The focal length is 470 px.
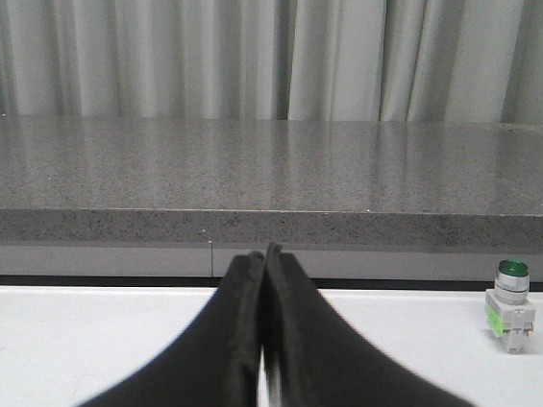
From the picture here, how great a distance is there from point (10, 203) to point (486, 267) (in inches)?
21.51

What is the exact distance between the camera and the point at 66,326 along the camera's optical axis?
0.47m

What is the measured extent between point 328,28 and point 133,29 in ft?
1.49

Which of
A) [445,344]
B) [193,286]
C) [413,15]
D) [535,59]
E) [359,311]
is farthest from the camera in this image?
[535,59]

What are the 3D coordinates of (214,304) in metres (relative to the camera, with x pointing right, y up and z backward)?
(-0.011, -0.020, -0.094)

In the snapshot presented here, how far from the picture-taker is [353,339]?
80 mm

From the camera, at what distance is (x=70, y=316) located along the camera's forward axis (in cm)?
49.3

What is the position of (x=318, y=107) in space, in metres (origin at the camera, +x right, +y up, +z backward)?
(0.116, 0.238, -1.151)

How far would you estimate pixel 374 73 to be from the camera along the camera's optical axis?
1087 millimetres

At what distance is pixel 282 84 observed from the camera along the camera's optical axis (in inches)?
44.21

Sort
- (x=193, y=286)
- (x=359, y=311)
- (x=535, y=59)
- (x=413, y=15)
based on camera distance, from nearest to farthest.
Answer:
1. (x=359, y=311)
2. (x=193, y=286)
3. (x=413, y=15)
4. (x=535, y=59)

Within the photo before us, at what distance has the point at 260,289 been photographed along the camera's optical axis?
109 mm

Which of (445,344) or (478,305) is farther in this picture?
(478,305)

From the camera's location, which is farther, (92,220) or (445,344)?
(92,220)

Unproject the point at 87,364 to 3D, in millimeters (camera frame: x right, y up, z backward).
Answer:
(-161, -141, -423)

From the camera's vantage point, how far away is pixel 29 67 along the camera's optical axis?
109.8cm

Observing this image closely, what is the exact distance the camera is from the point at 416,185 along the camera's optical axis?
2.027ft

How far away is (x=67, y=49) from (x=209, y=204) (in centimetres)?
79.8

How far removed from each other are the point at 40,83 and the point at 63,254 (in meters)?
0.74

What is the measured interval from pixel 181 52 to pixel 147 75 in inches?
3.90

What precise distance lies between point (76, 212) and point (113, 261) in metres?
0.07

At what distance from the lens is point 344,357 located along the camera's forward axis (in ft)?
0.24

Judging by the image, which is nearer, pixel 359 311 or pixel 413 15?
pixel 359 311
